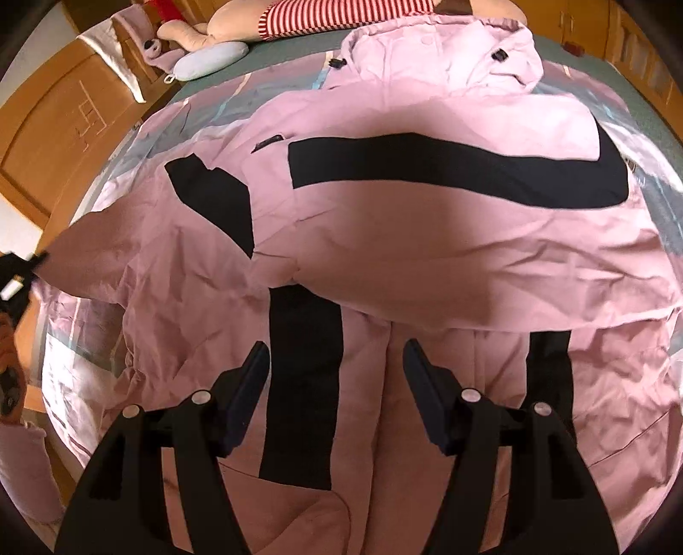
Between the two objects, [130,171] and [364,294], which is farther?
[130,171]

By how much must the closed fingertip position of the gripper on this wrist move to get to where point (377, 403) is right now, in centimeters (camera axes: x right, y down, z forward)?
(2.2, 3.6, 1.1)

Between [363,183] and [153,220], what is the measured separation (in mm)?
233

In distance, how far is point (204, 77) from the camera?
2.051 ft

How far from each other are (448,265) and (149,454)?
17.6cm

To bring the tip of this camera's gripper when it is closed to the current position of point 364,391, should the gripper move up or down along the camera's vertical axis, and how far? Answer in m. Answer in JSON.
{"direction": "down", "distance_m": 0.030}

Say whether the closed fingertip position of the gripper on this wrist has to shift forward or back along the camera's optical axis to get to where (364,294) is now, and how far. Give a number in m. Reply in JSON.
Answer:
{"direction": "forward", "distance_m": 0.039}

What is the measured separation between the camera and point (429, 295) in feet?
0.529

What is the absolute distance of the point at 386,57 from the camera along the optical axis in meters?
0.220

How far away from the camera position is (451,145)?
0.544 feet

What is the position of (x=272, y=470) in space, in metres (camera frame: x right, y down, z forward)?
(-0.039, 0.116, 0.125)

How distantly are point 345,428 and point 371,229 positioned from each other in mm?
123

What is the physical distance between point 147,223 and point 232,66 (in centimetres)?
71.8

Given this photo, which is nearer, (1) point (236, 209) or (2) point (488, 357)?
(2) point (488, 357)

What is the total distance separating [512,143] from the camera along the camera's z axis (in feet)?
0.536

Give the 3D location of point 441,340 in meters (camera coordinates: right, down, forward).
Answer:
(0.064, 0.039, 0.152)

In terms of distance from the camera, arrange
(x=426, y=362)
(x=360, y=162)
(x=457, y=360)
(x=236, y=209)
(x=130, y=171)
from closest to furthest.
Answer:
(x=426, y=362), (x=457, y=360), (x=360, y=162), (x=236, y=209), (x=130, y=171)

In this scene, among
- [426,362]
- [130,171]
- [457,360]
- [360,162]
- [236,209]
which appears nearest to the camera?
[426,362]

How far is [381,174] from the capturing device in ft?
0.538

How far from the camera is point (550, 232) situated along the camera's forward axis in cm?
14.7

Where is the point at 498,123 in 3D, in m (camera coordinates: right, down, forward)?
(0.140, -0.135, 0.167)

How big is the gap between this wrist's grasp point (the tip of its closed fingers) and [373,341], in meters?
0.035

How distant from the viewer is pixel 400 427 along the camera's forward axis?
133 millimetres

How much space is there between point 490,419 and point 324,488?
0.380ft

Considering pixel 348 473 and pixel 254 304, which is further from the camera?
pixel 254 304

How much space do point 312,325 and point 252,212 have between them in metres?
0.099

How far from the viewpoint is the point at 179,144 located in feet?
1.307
